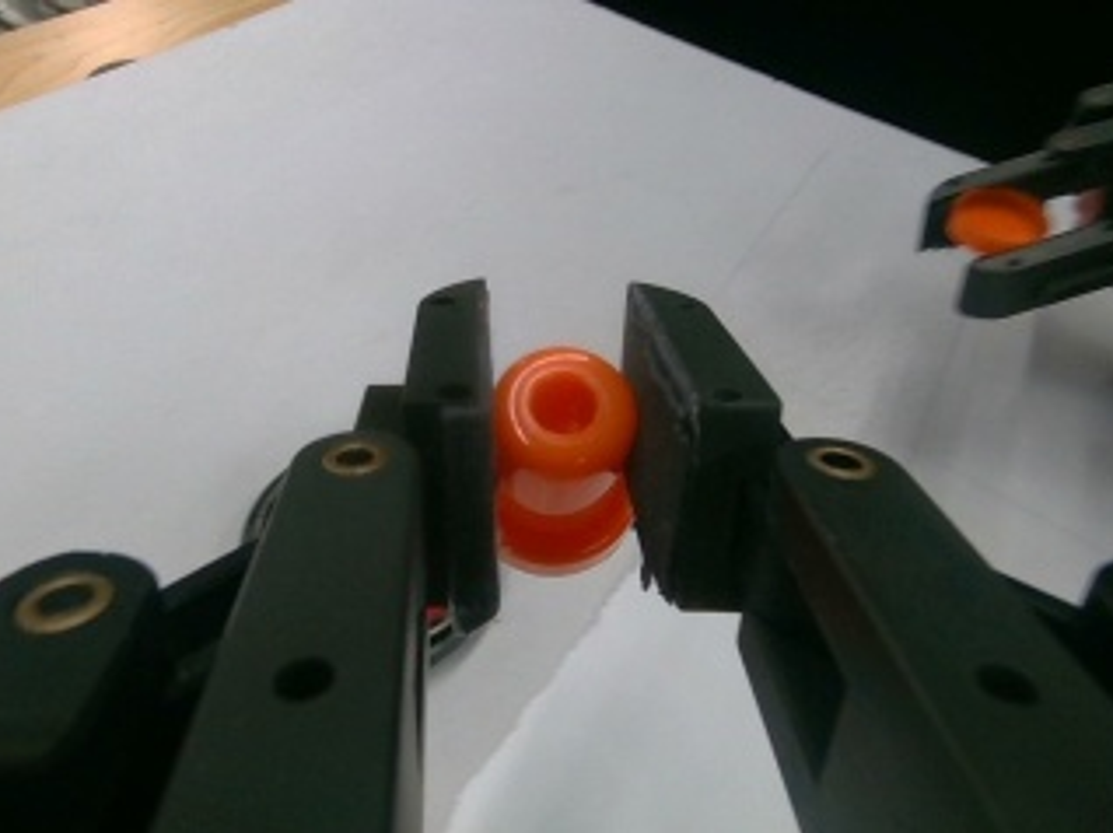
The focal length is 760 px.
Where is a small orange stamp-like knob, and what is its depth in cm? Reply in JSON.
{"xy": [561, 397], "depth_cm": 10.0}
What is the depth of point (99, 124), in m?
0.326
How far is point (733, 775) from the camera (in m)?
0.190
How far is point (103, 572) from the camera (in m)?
0.061
